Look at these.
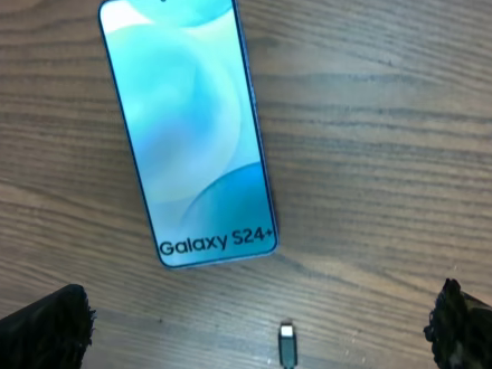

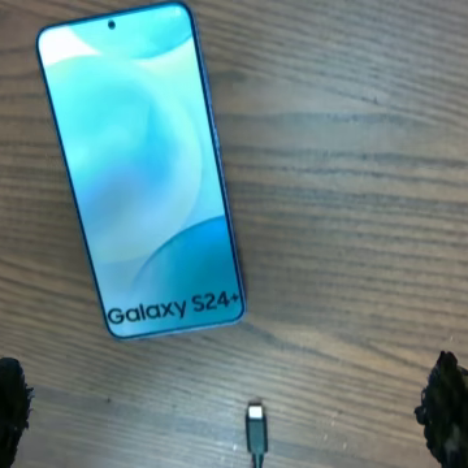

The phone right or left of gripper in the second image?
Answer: Left
